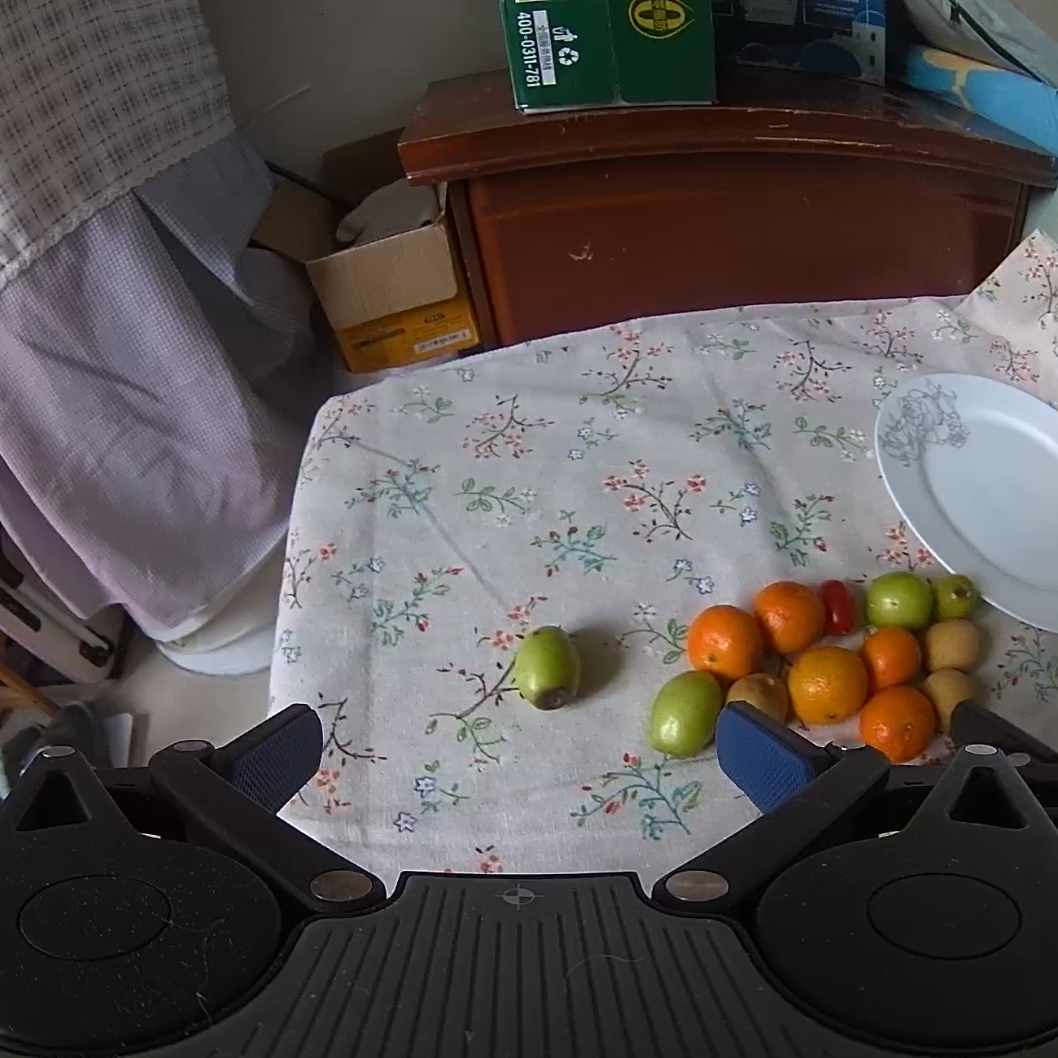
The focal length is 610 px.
What's the actual width across the oval green fruit? Measure in m. About 0.028 m
Of the oval green fruit and the floral tablecloth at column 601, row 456, which has the smaller depth? The oval green fruit
How far are the oval green fruit at column 548, row 668 and the floral tablecloth from each other? Measure in m. About 0.148 m
